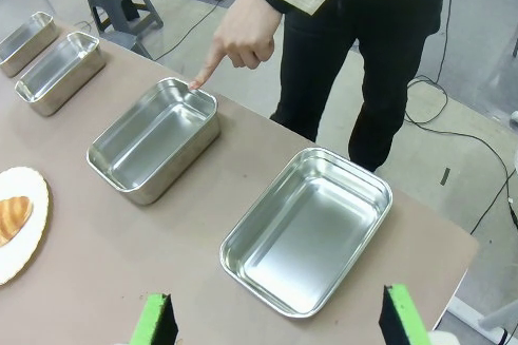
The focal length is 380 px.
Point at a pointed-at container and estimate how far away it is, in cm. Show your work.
Location: (152, 139)
Edge pixels: (112, 185), (201, 91)
Size in pixels = √((201 − 112)² + (185 − 91)²) = 129 px
Physical size ≈ 19.1 cm
Depth = focal length × physical size ÷ size in pixels = 380 × 19.1 ÷ 129 = 56.3 cm
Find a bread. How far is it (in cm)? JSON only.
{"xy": [1, 222], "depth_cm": 50.2}
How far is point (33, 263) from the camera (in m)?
0.497
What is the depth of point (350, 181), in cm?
45.5
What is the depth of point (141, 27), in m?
2.180
